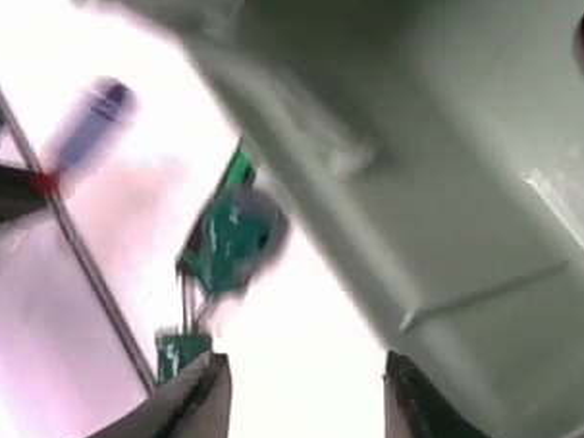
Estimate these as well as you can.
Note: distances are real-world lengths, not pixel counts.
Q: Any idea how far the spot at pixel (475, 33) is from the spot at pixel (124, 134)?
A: 23.2 centimetres
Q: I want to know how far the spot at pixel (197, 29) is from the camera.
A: 21.3 centimetres
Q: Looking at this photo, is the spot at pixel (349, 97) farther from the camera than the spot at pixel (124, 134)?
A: No
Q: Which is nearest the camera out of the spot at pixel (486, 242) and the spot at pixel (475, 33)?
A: The spot at pixel (486, 242)
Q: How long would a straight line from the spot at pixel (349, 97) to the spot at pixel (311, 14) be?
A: 4.2 centimetres
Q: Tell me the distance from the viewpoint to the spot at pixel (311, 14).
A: 27.8 centimetres
